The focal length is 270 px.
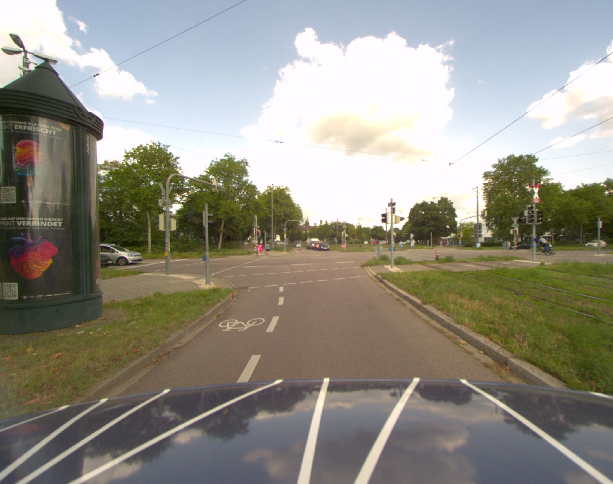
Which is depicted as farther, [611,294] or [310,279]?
[310,279]

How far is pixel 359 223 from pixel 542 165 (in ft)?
125

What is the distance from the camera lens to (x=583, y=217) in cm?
4958

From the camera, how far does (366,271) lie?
1404 cm

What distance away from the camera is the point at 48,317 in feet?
17.4

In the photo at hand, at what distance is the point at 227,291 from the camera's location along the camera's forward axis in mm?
10071

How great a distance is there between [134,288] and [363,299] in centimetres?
940

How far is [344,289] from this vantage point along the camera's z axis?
9.12 metres

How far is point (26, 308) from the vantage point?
522 cm

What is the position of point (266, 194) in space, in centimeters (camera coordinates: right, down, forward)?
(-775, -957, 5431)

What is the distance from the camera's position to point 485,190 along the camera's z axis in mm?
51294

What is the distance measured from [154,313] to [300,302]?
11.7ft

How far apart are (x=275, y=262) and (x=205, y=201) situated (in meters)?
20.2

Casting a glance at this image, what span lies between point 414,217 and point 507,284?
63.8 metres

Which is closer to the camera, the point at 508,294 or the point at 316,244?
the point at 508,294

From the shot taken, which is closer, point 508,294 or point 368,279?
point 508,294

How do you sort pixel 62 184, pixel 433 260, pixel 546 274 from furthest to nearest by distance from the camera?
1. pixel 433 260
2. pixel 546 274
3. pixel 62 184

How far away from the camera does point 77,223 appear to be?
5.74 meters

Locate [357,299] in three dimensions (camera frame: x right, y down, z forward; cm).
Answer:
(149, 165, 743)

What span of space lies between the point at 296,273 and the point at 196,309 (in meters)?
7.63

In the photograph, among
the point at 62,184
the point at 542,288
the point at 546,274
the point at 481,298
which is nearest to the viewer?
the point at 62,184

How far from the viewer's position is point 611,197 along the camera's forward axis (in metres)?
62.7

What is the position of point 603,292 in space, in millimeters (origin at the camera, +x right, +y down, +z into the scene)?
(8828, 1511, 7179)
